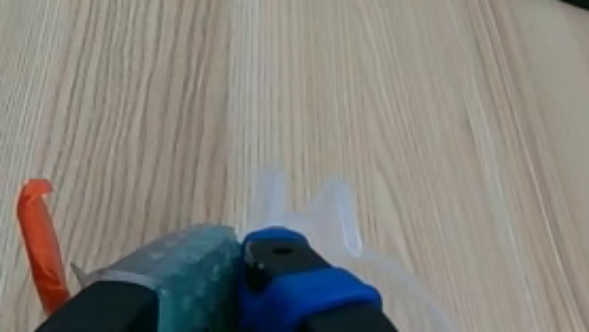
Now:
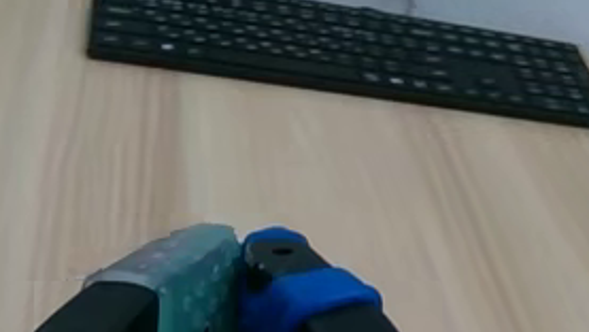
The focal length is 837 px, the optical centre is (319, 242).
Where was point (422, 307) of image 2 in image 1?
[462, 189]
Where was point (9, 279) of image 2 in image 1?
[32, 88]
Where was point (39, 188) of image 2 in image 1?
out of view
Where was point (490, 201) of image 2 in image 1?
[542, 89]
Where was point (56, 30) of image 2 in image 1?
out of view
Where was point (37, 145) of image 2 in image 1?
out of view
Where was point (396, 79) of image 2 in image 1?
out of view
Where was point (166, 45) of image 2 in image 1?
out of view
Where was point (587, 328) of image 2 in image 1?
out of view
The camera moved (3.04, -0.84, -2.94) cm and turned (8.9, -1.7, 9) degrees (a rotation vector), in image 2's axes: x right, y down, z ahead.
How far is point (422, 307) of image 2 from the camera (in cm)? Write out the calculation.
Same point in image 1: (462, 189)
Lens distortion: small
With the camera's turn undone = (462, 189) rotated by (-8.9, 1.7, -9) degrees = (488, 295)
Shift in x = 488 - 422 = 66 px
Pixels from centre = 488 - 319 = 169 px
Depth = (focal length * move right - pixels from centre * move ahead) / shift = (837 * 3.04 - 169 * (-2.94)) / 66 = (2544.48 - (-496.86)) / 66 = 3041.34 / 66 = 46.1 cm
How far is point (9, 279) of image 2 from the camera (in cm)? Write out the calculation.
Same point in image 1: (32, 88)
Lens distortion: small
With the camera's turn undone = (32, 88) rotated by (-8.9, 1.7, -9) degrees = (53, 264)
Shift in x = 53 - 9 = 44 px
Pixels from centre = 53 - 319 = -266 px
Depth = (focal length * move right - pixels from centre * move ahead) / shift = (837 * 3.04 - (-266) * (-2.94)) / 44 = (2544.48 - 782.04) / 44 = 1762.44 / 44 = 40.1 cm
